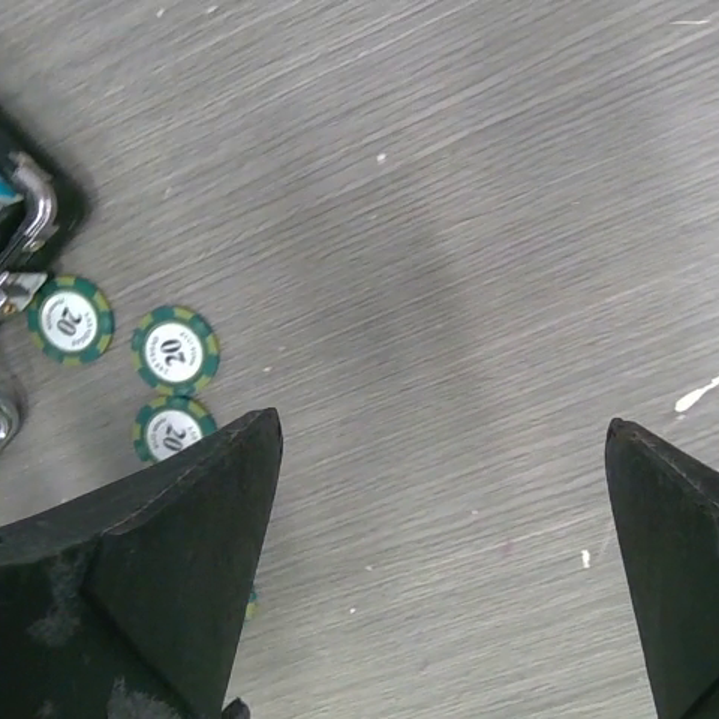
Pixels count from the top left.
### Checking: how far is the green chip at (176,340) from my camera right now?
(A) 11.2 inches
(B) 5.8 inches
(A)

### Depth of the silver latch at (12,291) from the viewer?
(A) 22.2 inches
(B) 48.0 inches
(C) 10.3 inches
(C)

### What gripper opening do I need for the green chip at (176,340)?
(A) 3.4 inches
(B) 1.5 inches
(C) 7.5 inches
(B)

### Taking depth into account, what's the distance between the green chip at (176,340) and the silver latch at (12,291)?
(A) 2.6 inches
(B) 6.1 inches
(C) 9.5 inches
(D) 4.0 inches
(A)

